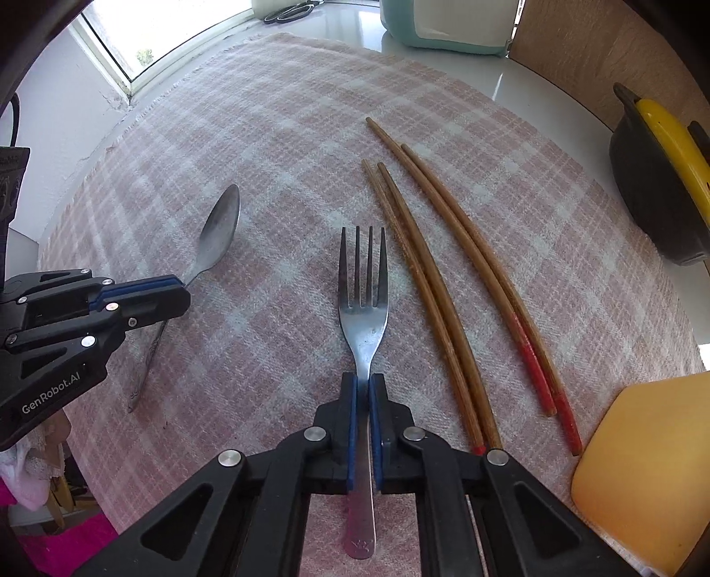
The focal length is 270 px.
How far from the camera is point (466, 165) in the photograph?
0.493 ft

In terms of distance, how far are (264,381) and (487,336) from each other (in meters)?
0.118

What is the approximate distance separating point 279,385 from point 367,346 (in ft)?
0.162

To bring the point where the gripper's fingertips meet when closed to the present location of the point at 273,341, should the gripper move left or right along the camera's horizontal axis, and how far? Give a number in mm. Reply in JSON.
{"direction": "left", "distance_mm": 45}

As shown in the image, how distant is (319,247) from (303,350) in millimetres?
56

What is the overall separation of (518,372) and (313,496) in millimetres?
126

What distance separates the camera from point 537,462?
0.361 ft

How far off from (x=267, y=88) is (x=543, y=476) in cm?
37.4

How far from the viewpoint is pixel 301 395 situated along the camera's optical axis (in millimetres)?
131

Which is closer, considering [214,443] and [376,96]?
[214,443]

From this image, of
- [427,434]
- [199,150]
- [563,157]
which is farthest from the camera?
[199,150]

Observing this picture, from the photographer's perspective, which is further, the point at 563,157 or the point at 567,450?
the point at 563,157

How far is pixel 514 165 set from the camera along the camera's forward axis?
147mm

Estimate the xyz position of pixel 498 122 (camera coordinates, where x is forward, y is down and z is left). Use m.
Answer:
(0.158, -0.147, -0.112)

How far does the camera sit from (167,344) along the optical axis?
0.143 m

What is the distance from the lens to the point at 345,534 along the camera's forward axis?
11.1 cm

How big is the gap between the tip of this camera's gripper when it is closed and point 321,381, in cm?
1.8

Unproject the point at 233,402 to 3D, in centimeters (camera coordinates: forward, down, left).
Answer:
(13.2, 5.1, 6.8)

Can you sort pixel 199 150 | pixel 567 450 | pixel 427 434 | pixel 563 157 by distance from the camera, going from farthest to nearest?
pixel 199 150
pixel 563 157
pixel 567 450
pixel 427 434

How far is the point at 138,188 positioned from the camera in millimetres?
178

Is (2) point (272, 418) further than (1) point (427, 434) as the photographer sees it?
Yes

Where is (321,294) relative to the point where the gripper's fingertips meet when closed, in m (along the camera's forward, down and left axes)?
(0.011, -0.044, 0.019)

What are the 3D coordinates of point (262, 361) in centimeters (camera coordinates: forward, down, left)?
(13.6, 2.8, 4.9)

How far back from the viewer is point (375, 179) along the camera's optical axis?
0.151 m

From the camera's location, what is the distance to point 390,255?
0.141 meters

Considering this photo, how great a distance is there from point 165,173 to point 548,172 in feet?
1.025

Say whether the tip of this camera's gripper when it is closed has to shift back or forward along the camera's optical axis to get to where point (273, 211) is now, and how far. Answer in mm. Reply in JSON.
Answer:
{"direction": "forward", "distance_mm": 25}
